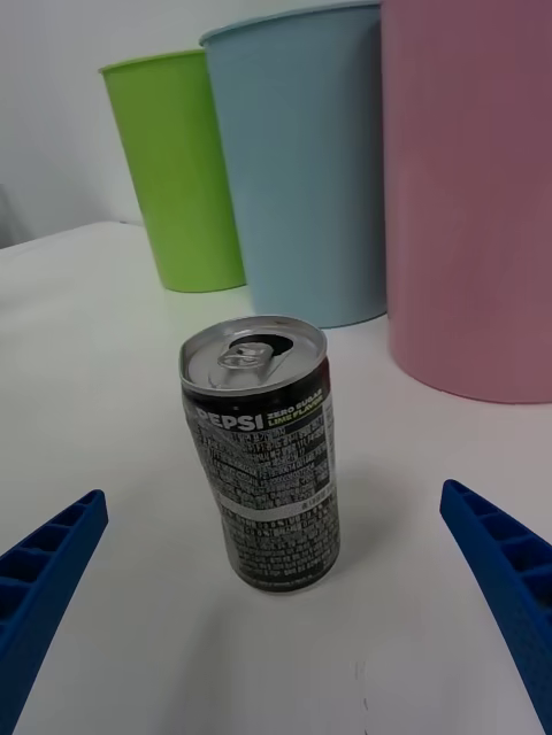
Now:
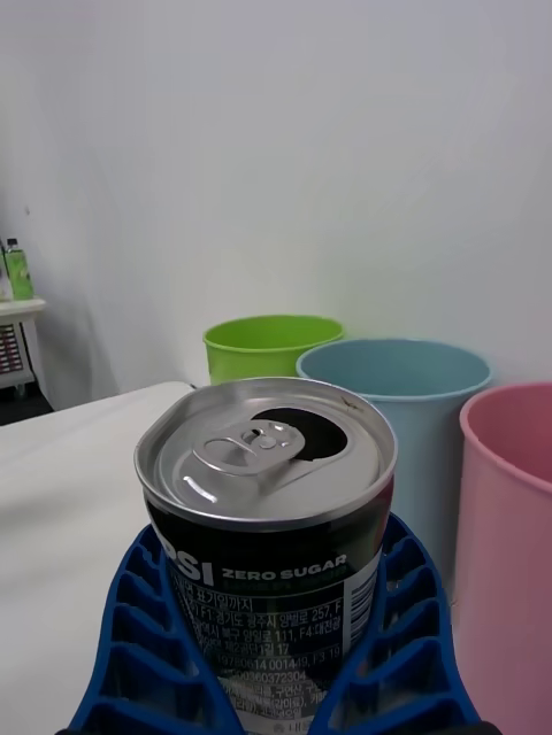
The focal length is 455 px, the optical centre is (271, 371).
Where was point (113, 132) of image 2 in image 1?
out of view
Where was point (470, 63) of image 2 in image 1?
out of view
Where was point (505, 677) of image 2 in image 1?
[437, 267]
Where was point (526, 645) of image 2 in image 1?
[454, 208]
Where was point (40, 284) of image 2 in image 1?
out of view
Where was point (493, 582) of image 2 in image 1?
[419, 154]
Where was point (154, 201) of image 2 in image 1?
out of view
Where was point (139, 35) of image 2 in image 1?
out of view
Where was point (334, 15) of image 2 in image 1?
out of view
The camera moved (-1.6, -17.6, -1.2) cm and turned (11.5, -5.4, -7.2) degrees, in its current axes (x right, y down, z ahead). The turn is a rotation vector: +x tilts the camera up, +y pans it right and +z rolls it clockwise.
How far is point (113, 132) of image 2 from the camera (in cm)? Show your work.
In image 1: out of view, so can't triangulate
Depth: about 103.3 cm
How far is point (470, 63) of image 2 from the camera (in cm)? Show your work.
In image 1: out of view, so can't triangulate
Depth: about 36.7 cm
